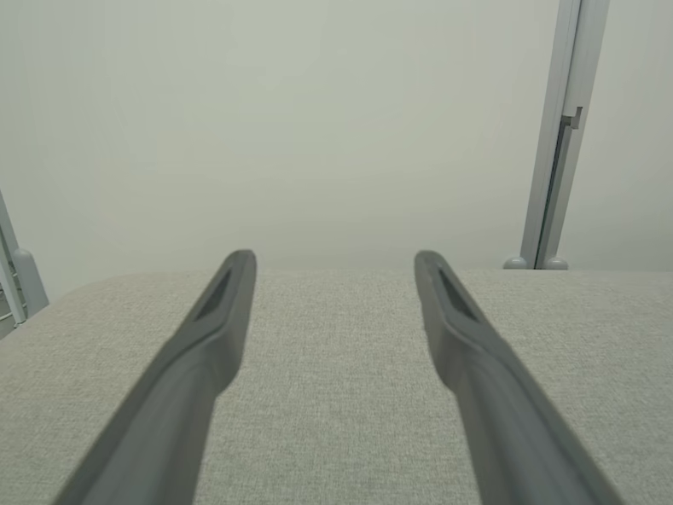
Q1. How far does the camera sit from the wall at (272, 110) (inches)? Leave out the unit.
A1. 27

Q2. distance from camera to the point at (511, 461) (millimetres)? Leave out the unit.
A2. 58

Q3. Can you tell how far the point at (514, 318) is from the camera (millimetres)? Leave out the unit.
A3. 361

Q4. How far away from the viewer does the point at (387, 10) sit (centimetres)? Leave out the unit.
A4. 60

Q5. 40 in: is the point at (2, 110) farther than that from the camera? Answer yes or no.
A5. No

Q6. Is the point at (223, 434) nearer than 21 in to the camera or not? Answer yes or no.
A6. Yes

